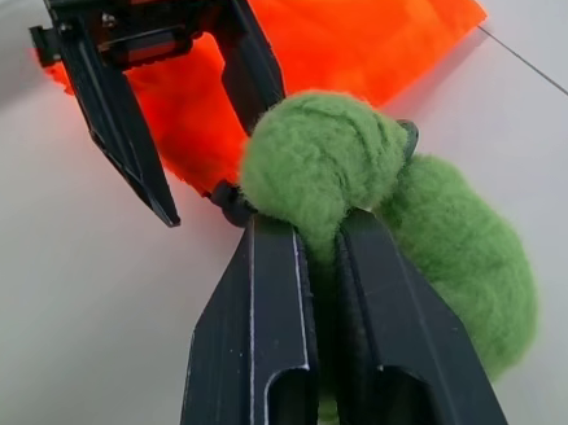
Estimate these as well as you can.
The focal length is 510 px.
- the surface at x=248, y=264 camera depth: 7.1cm
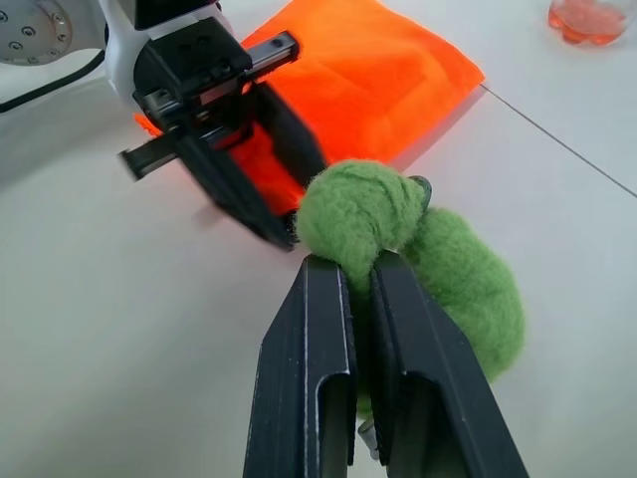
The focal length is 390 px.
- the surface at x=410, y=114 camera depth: 26.9cm
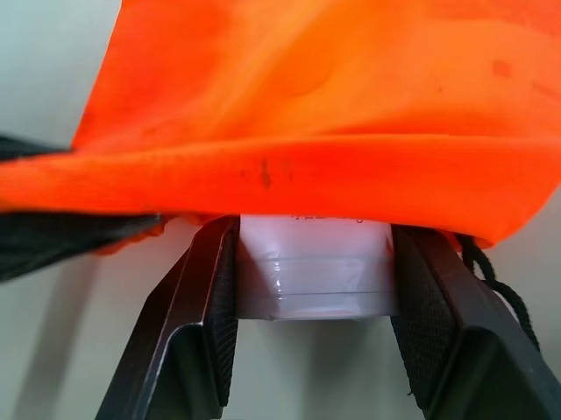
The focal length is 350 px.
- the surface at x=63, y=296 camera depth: 11.8cm
